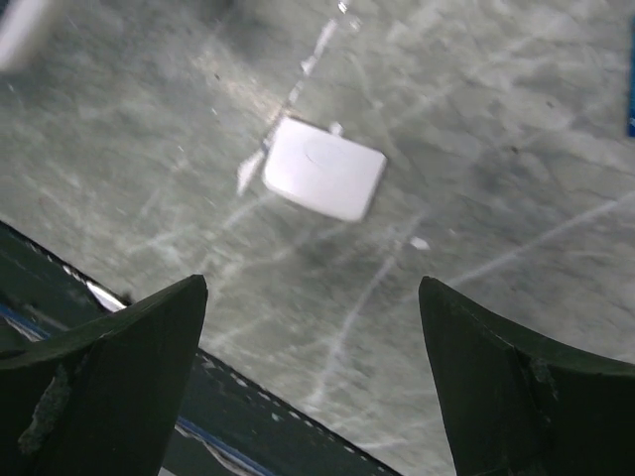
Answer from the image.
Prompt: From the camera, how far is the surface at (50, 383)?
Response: About 6.7 centimeters.

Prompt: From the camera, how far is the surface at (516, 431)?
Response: About 7.2 centimeters.

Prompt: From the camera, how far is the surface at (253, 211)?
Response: About 19.3 centimeters.

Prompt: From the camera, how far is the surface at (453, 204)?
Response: About 17.2 centimeters.

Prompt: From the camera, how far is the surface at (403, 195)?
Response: About 17.5 centimeters.

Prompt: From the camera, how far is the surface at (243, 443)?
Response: About 26.0 centimeters.

